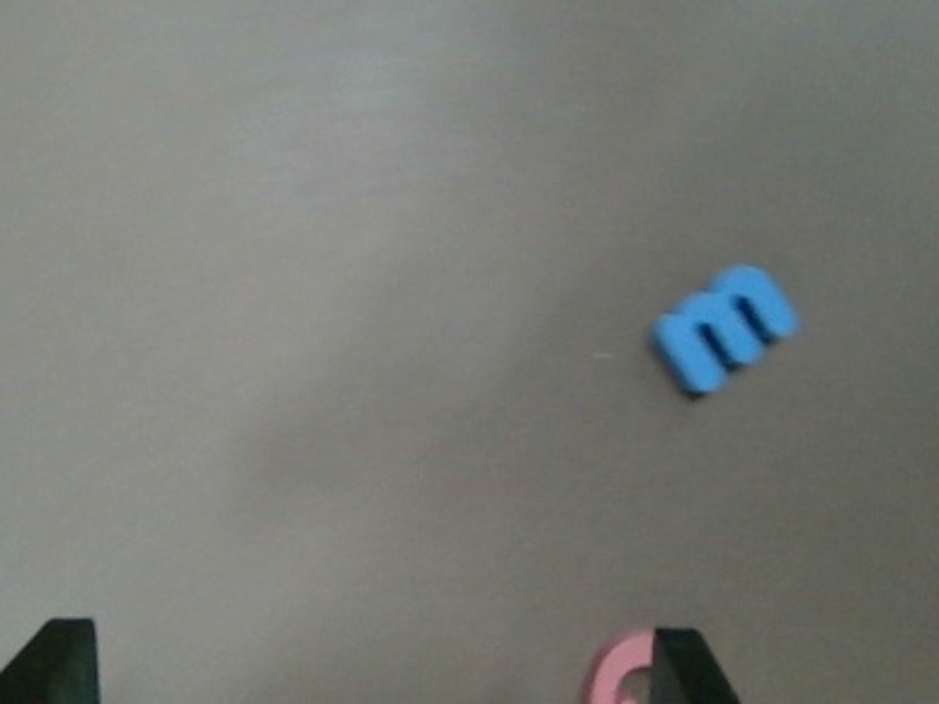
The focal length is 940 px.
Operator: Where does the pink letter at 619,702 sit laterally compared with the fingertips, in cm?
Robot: 5.9 to the right
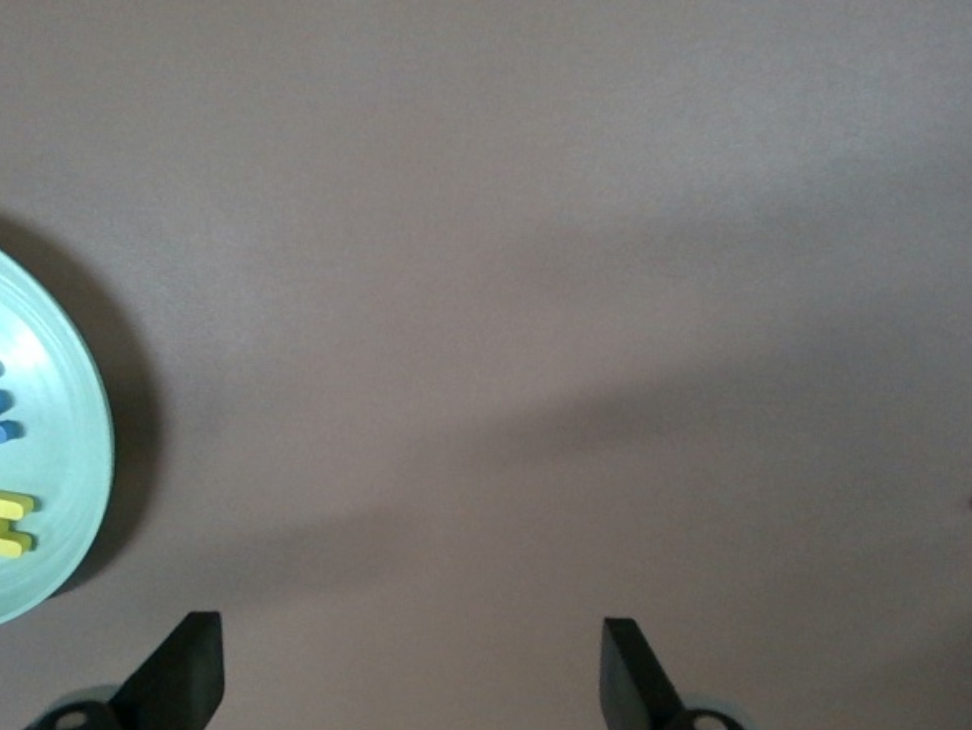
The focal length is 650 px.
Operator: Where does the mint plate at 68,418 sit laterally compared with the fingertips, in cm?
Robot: 16.9 to the left
